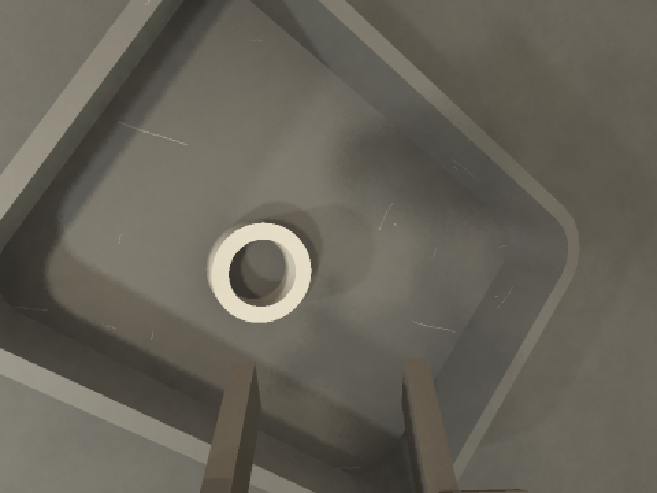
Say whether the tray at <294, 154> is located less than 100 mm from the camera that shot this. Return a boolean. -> false
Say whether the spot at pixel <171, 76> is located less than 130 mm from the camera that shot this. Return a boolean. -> false
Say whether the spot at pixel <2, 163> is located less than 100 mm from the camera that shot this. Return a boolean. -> false
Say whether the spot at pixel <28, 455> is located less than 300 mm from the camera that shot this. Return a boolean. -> true
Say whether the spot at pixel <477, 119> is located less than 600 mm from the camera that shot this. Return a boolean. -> true
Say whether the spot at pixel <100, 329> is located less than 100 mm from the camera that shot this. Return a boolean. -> false
